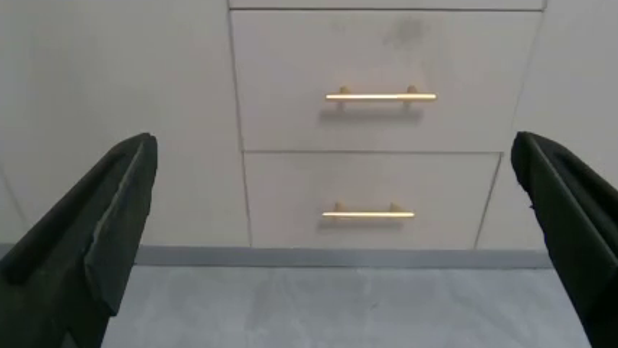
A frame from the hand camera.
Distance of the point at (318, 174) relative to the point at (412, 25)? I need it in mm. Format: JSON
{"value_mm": 280}

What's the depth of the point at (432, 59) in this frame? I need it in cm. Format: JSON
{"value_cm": 64.1}

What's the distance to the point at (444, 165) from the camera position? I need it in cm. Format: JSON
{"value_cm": 76.1}

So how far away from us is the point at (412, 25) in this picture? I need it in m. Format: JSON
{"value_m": 0.609}

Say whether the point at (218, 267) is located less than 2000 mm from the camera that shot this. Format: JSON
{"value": true}

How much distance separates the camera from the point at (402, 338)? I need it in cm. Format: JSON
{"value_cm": 79.1}

